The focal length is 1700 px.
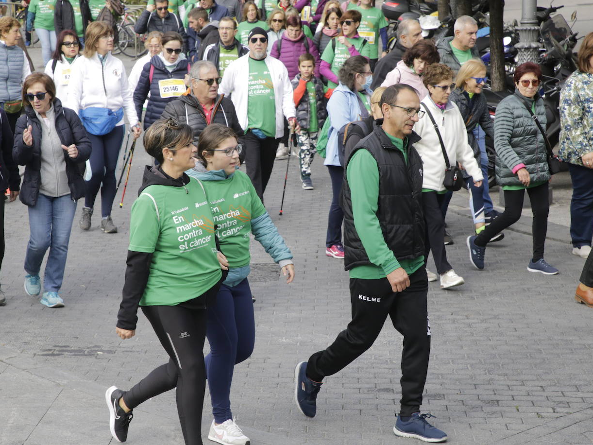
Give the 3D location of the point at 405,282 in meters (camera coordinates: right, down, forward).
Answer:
(0.58, 0.32, 9.07)

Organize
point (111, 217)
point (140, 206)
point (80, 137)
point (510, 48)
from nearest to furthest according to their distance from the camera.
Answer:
1. point (140, 206)
2. point (80, 137)
3. point (111, 217)
4. point (510, 48)

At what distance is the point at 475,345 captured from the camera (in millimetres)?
12370

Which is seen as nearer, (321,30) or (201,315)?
(201,315)

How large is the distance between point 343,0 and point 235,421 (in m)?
36.0

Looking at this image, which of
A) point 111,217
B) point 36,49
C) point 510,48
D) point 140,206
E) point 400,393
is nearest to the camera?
point 140,206

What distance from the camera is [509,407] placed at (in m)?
10.3

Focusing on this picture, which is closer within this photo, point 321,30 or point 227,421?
point 227,421

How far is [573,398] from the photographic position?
34.5 feet

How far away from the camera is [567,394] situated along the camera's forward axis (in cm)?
1063

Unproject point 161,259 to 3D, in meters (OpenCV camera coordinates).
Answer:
(-0.67, 0.18, 8.45)

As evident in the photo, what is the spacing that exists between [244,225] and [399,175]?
2.99 feet

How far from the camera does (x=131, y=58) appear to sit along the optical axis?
42163 millimetres

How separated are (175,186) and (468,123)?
778 cm

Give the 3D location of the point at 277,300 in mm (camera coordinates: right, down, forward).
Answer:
(-167, 676, 14685)

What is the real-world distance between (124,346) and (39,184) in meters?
1.94

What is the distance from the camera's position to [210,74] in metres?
14.3

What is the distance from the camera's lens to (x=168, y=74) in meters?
18.6

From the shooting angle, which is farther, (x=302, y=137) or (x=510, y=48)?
(x=510, y=48)

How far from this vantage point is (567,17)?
48.7 m

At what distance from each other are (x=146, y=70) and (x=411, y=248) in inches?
388

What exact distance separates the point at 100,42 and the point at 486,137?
493 cm

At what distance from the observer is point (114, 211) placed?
20.7 meters
